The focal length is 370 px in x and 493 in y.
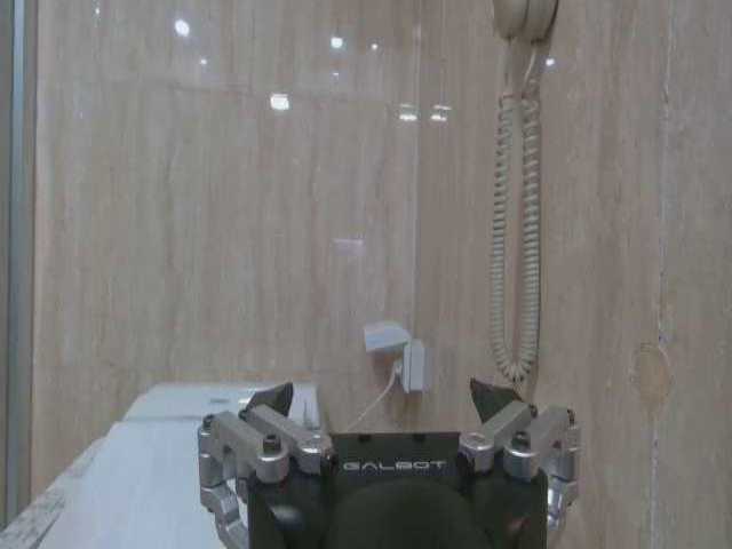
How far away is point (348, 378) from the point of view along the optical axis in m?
1.00

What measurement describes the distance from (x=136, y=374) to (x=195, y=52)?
2.202 ft

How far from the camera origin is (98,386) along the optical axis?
3.095 ft

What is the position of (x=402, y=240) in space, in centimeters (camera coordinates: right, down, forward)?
(9.4, -7.3, 103.0)

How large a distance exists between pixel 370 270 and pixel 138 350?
634 millimetres

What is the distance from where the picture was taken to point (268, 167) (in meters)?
1.02

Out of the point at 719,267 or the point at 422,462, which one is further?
the point at 719,267

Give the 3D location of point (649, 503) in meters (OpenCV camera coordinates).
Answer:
(0.181, 0.111, 0.232)

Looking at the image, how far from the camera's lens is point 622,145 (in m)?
0.28

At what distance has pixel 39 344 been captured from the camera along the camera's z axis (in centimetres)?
93.2

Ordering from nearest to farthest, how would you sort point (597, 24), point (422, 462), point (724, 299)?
1. point (422, 462)
2. point (724, 299)
3. point (597, 24)

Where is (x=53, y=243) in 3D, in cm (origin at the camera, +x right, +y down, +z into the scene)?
(-82.7, -6.2, 95.3)

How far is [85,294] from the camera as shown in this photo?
955mm

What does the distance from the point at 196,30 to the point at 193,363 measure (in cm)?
68.1

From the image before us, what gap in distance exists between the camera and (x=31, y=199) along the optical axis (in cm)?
95.1

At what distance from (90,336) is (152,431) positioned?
47.3cm

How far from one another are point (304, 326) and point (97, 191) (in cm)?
61.5

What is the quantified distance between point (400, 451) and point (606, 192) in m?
0.26

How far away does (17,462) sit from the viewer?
906 mm

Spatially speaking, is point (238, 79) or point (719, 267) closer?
point (719, 267)

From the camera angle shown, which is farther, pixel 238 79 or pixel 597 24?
pixel 238 79

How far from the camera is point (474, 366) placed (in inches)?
21.55

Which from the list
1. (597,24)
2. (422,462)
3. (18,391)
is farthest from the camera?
(18,391)
